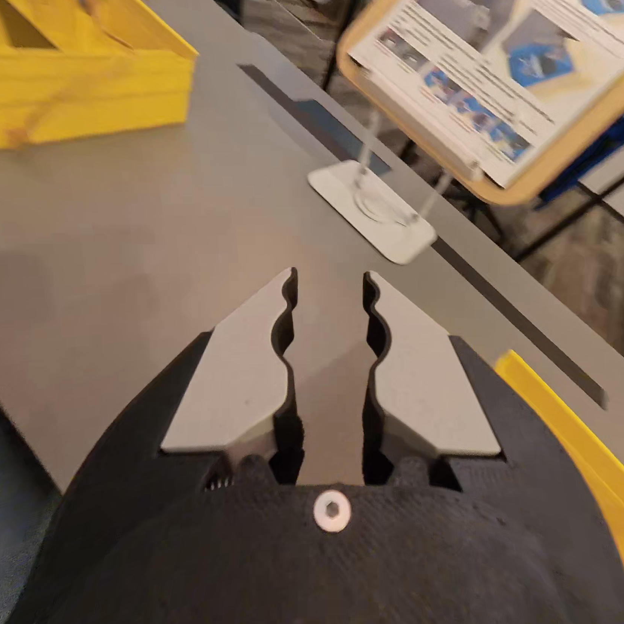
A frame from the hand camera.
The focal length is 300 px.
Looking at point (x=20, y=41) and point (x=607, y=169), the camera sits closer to point (x=20, y=41).
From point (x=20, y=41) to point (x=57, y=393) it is 18.7 inches.
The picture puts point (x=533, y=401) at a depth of 12.7 inches.
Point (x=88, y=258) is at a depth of 13.0 inches.
